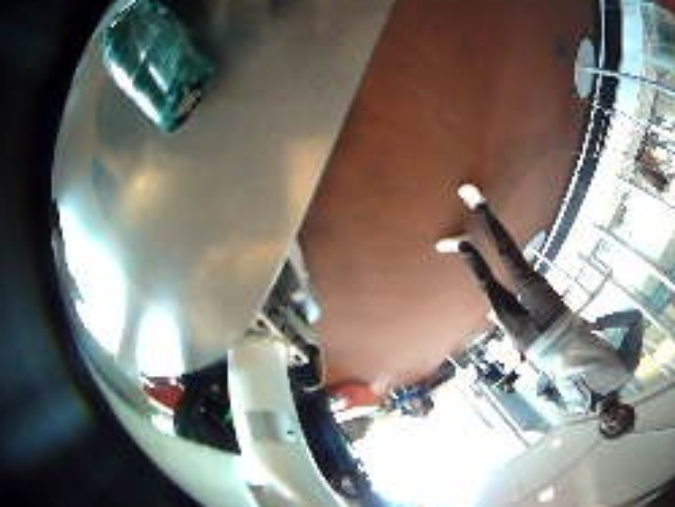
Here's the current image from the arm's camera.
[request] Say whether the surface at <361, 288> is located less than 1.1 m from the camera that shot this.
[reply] no
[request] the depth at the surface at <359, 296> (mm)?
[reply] approx. 1521 mm
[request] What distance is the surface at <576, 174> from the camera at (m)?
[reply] approx. 1.073 m
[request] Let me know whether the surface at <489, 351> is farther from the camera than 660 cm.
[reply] no
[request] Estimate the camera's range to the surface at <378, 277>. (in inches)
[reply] approx. 56.0 in
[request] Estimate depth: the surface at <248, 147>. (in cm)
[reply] approx. 8.3 cm
